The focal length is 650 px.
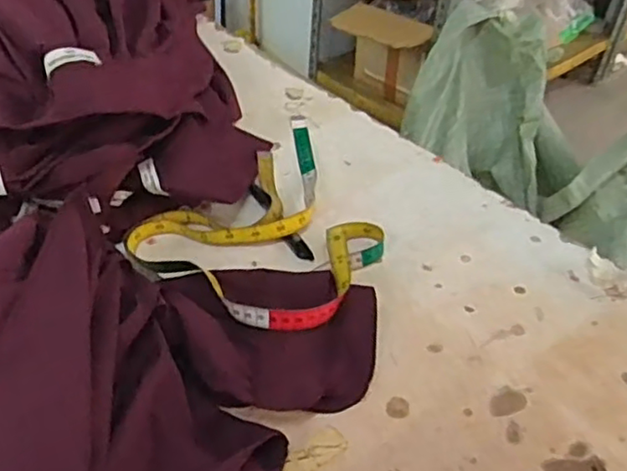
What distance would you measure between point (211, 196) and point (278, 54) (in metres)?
1.698

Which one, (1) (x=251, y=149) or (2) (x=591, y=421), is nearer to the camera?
(2) (x=591, y=421)

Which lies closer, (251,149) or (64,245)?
(64,245)

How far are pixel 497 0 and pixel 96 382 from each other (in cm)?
181.6

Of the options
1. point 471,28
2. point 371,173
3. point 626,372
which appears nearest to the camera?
point 626,372

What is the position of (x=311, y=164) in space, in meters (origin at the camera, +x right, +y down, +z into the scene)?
(-0.004, -0.079, 0.728)

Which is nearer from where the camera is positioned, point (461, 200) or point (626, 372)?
point (626, 372)

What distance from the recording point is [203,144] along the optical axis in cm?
64.8

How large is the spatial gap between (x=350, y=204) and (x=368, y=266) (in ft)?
0.292

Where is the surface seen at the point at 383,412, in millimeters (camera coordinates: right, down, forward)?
(52, 134, 498)

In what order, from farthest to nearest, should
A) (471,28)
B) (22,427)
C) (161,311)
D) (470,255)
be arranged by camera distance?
(471,28)
(470,255)
(161,311)
(22,427)

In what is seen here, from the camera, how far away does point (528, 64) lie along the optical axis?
1024 mm

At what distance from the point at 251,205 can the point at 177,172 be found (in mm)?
89

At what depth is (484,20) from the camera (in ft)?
3.364

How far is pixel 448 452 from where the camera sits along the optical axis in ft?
1.561

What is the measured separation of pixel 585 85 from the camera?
232.8cm

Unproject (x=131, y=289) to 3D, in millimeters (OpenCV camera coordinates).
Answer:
(-132, 39, 456)

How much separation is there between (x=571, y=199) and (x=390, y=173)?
0.399m

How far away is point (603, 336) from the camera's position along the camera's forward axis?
0.562 metres

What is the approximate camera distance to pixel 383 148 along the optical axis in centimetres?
74.7

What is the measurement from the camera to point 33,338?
39.0cm

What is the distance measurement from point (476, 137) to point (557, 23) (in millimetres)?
1317

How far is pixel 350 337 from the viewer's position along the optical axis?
1.734ft
